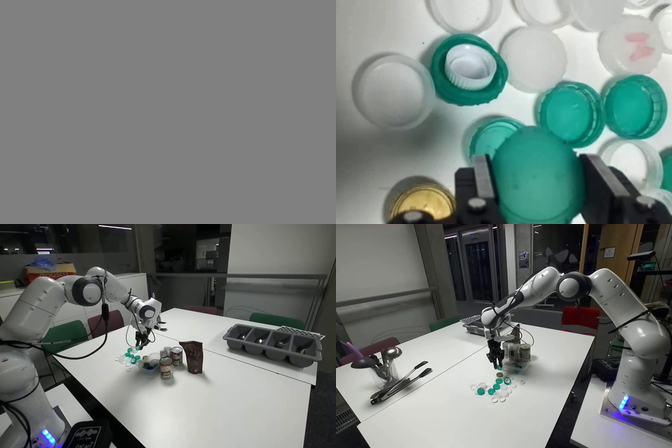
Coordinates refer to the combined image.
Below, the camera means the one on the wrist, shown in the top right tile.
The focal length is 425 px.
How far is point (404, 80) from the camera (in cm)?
23.5
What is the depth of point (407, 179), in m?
0.23
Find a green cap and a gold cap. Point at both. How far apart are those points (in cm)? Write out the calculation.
Green cap: at (539, 185), depth ≈ 15.5 cm
Gold cap: at (427, 200), depth ≈ 23.4 cm
Gap in the image plane ≈ 4.9 cm
Depth gap = 23.4 - 15.5 = 7.9 cm
Distance = √(gap in the image plane² + depth gap²) = √(4.9² + 7.9²) = 9.3 cm
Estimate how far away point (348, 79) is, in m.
0.23
